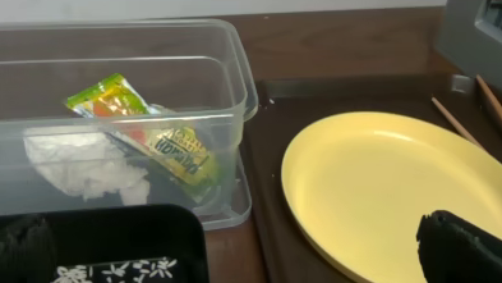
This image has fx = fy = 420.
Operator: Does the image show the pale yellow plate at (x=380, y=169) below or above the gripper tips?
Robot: above
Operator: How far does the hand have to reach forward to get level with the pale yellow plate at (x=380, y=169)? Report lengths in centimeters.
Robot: 21.1 centimeters
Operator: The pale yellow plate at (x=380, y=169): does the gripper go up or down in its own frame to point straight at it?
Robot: down
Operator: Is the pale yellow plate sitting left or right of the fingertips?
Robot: right
